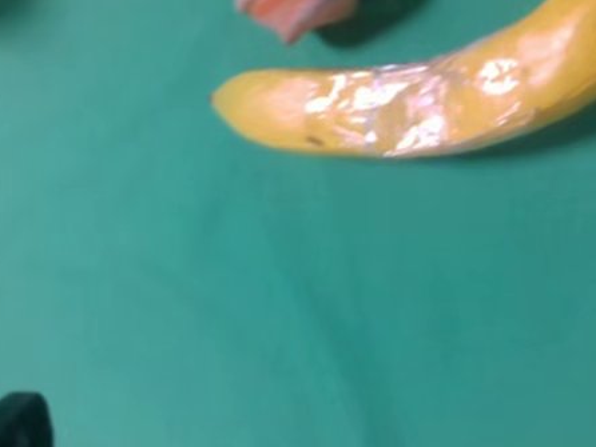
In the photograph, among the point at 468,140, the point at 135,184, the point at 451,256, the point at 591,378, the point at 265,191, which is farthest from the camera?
the point at 135,184

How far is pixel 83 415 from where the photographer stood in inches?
16.46

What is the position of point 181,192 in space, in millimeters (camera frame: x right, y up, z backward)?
(-52, 14, -360)

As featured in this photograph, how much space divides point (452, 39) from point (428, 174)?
0.048m

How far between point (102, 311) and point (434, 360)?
17.8 centimetres

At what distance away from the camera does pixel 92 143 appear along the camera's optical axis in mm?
387

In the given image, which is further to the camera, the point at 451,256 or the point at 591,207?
the point at 451,256

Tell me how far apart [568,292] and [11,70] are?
29.1 cm

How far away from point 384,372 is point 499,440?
1.97 inches

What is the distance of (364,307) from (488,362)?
53 mm

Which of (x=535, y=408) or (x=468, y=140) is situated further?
(x=535, y=408)

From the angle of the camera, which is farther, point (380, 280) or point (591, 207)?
point (380, 280)

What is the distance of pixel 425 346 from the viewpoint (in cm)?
30.3

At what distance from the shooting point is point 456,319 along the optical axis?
11.59 inches

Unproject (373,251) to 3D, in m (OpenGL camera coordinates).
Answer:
(0.029, -0.011, -0.310)

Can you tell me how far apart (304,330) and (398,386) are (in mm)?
47

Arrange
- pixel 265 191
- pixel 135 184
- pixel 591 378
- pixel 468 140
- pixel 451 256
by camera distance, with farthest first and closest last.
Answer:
pixel 135 184 → pixel 265 191 → pixel 451 256 → pixel 591 378 → pixel 468 140

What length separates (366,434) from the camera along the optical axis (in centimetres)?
32.4

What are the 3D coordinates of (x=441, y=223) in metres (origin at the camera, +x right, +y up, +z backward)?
(0.052, 0.000, -0.292)

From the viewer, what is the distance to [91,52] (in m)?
0.377

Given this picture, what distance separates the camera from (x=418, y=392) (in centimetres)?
30.8

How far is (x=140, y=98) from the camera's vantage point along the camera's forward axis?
365mm

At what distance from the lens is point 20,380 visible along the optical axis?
442 mm
